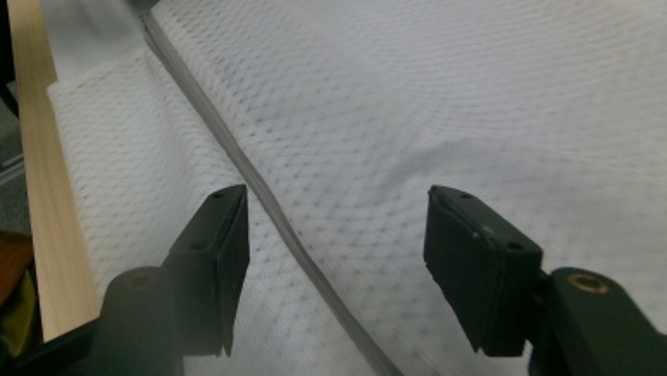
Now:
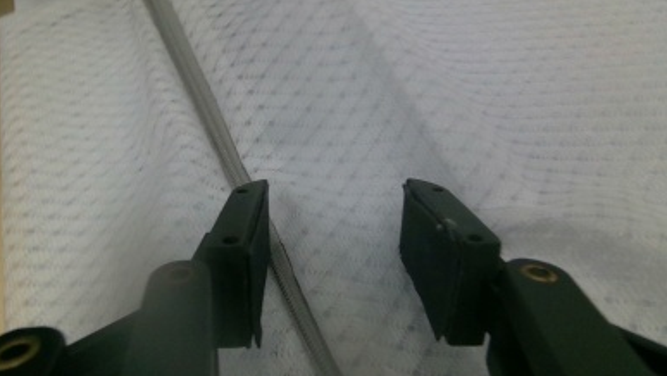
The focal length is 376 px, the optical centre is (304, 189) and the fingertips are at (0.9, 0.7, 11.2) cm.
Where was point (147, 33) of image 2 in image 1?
[163, 79]
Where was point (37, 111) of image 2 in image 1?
[92, 147]
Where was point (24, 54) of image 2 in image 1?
[76, 108]
